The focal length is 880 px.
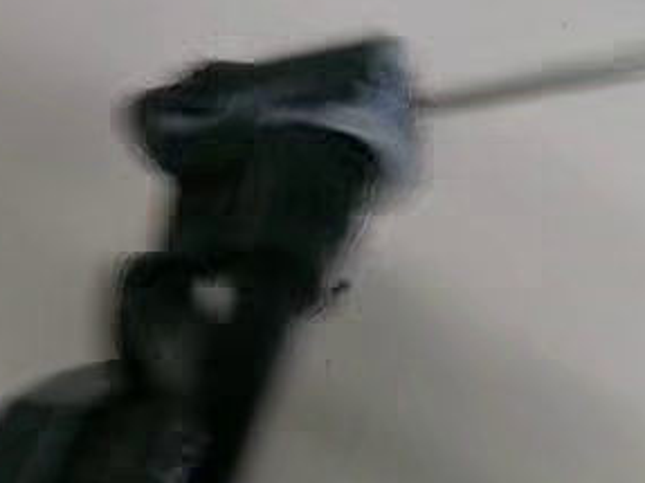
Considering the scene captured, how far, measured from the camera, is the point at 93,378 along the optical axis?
79 mm

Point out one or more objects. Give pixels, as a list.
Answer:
- black fitting [275,108]
- thin metal needle [553,70]

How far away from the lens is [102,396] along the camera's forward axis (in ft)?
0.245

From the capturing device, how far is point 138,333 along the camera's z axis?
0.086 meters

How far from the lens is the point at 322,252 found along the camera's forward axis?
3.95 inches
